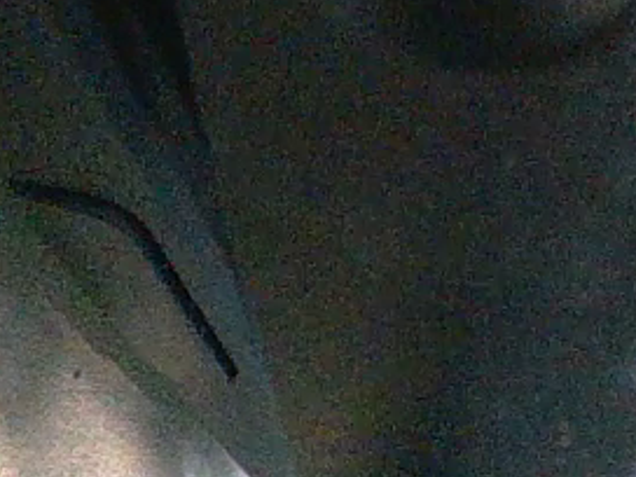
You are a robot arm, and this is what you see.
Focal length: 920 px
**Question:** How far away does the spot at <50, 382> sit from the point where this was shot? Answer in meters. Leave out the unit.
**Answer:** 0.103

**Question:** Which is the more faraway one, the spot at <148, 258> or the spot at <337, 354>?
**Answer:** spot at <148, 258>

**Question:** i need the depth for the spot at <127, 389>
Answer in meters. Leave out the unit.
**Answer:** 0.120

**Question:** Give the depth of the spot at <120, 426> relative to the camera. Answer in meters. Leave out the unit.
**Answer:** 0.118

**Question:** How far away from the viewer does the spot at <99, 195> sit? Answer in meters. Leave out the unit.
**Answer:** 0.085

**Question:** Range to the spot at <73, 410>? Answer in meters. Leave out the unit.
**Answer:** 0.108

